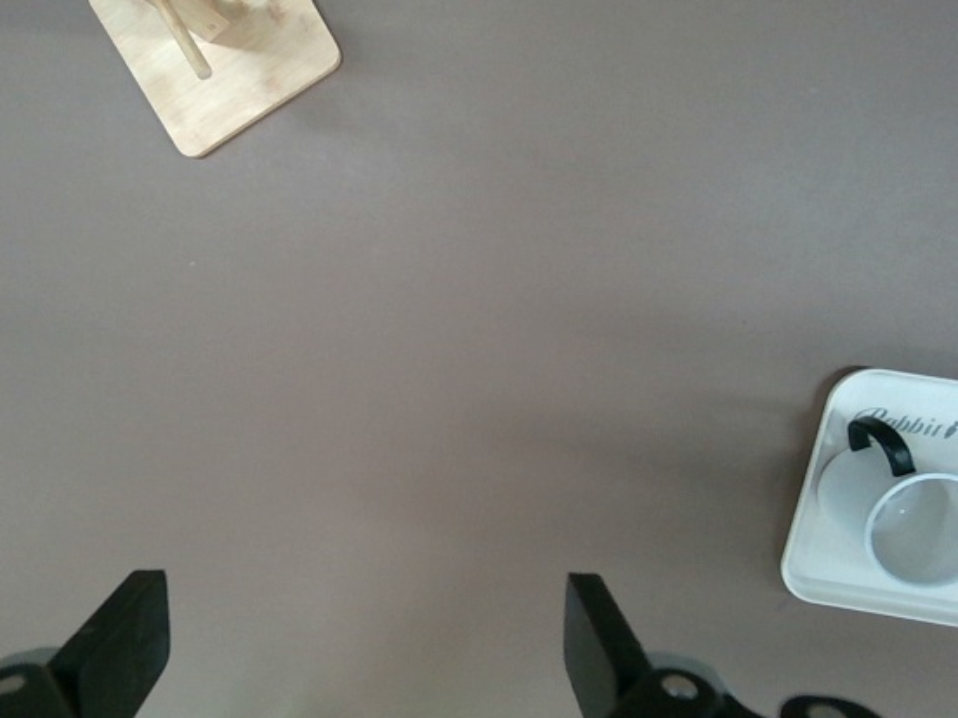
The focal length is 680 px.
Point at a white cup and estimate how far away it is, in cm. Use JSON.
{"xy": [901, 512], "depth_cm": 58.8}
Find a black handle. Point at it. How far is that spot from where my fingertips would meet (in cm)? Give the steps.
Where the fingertips would meet: pixel (366, 610), depth ~ 16.4 cm
Black handle: pixel (863, 427), depth ~ 54.3 cm
Ahead = object depth - fingertip depth = 54.3 - 16.4 = 37.9 cm
Right of the fingertips ~ 38.1 cm
Down from the fingertips ~ -0.4 cm
Total distance = sqrt(ahead**2 + right**2 + down**2) = sqrt(37.9**2 + 38.1**2 + (-0.4)**2) = 53.7 cm
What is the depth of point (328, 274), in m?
0.60
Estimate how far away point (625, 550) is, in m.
0.62
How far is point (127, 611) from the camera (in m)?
0.13
